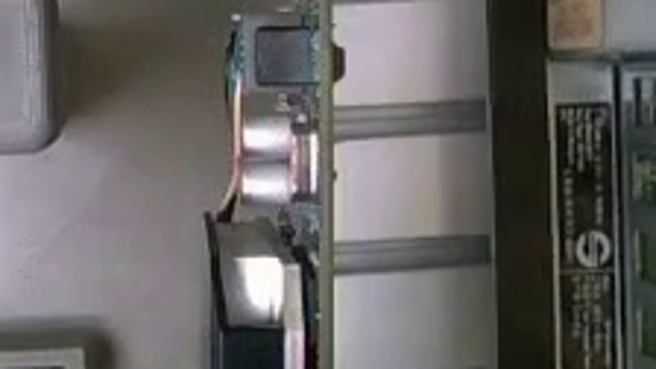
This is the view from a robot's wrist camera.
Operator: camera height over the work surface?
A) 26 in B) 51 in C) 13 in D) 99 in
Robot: C
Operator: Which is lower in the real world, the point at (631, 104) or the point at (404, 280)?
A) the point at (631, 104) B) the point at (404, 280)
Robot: B
